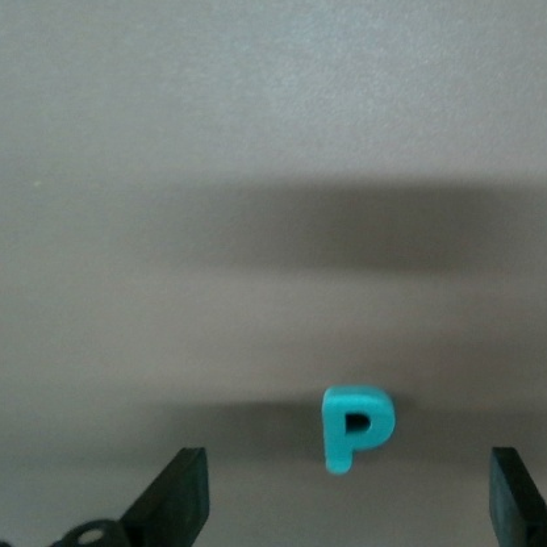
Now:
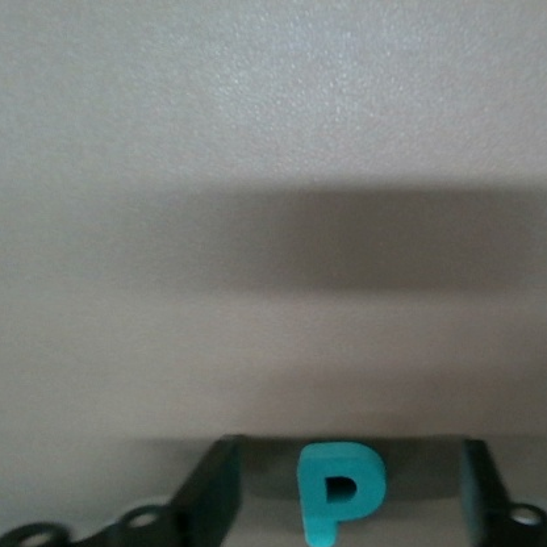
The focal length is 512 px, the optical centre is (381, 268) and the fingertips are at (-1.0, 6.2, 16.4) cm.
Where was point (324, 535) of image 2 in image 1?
[341, 462]
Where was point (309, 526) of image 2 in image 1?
[330, 455]
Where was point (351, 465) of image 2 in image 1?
[366, 404]
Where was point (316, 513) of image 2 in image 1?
[336, 444]
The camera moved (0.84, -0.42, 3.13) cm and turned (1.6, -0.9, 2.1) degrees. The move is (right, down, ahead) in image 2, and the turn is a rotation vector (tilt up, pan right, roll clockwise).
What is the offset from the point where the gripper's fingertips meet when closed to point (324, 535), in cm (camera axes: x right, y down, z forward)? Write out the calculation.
Match in image 1: (341, 462)
Lens distortion: small
Corrected for the turn = (341, 462) rotated by (-1.6, 0.9, -2.1) degrees = (356, 480)
Shift in y = 480 − 535 = -55 px
Pixels from centre = 480 − 268 = 212 px
Depth = (focal length × move down − pixels from centre × move ahead) ÷ shift = (512 × (-0.42) − 212 × 3.13) ÷ (-55) = (-215.04 − 663.56) ÷ (-55) = -878.6 ÷ (-55) = 16.0 cm
Right of the camera = (x − centre x) × depth ÷ focal length = (324 − 381) × 16.0 ÷ 512 = -1.8 cm
Down from the camera = (y − centre y) × depth ÷ focal length = (535 − 268) × 16.0 ÷ 512 = 8.3 cm
Offset = (right, down, depth) − fingertips = (-1.8, 8.3, 16.0) − (-1.0, 6.2, 16.4) = (-0.8, 2.1, -0.4) cm
If I closed now, would that point be between the fingertips? no
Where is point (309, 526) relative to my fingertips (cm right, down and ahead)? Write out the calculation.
Match in image 1: (330, 455)
Lens distortion: small
Corrected for the turn = (330, 455) rotated by (-1.6, 0.9, -2.1) degrees = (345, 473)
Shift in y = 473 − 526 = -53 px
Pixels from centre = 473 − 268 = 205 px
Depth = (focal length × move down − pixels from centre × move ahead) ÷ shift = (512 × (-0.42) − 205 × 3.13) ÷ (-53) = (-215.04 − 641.65) ÷ (-53) = -856.69 ÷ (-53) = 16.2 cm
Right of the camera = (x − centre x) × depth ÷ focal length = (309 − 381) × 16.2 ÷ 512 = -2.3 cm
Down from the camera = (y − centre y) × depth ÷ focal length = (526 − 268) × 16.2 ÷ 512 = 8.2 cm
Offset = (right, down, depth) − fingertips = (-2.3, 8.2, 16.2) − (-1.0, 6.2, 16.4) = (-1.3, 2.0, -0.2) cm
If I closed now, would that point be between the fingertips? no
